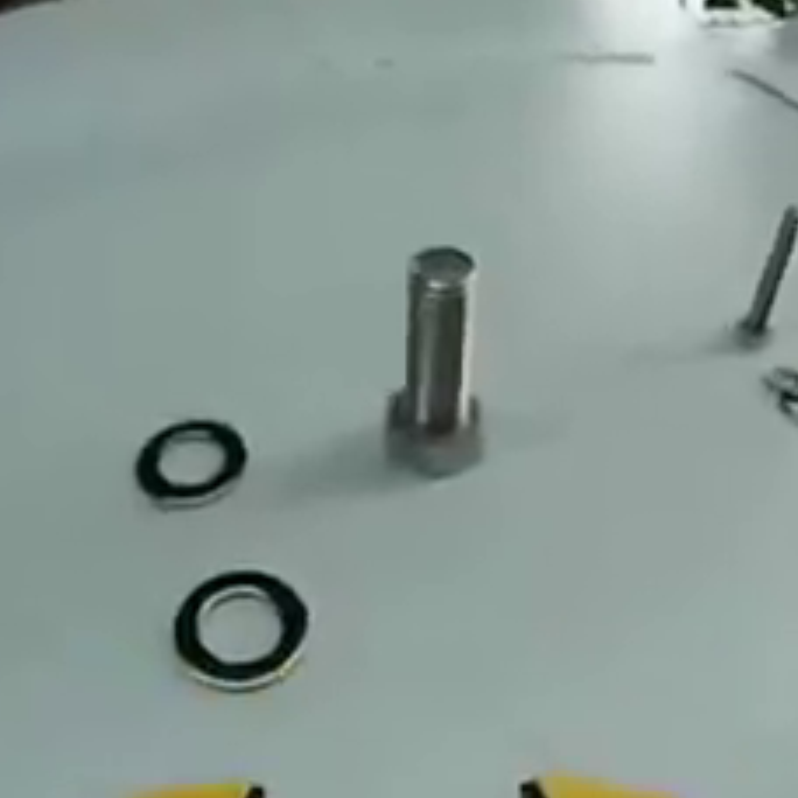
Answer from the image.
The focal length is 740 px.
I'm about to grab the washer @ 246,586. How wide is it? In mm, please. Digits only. 35
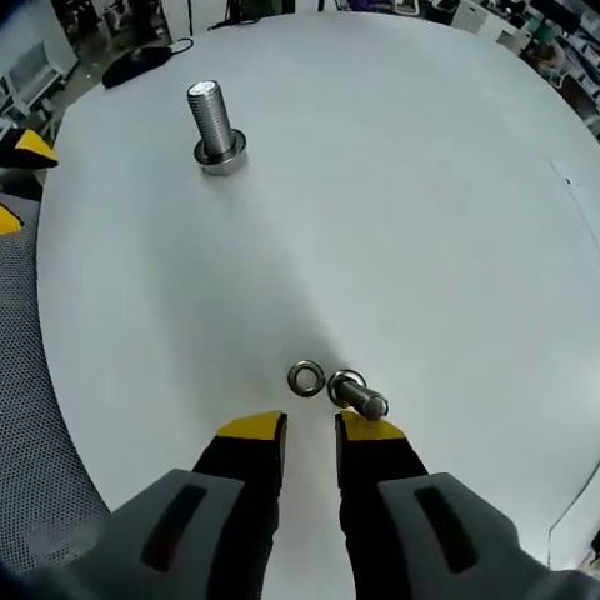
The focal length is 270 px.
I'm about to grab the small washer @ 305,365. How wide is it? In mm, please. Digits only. 21
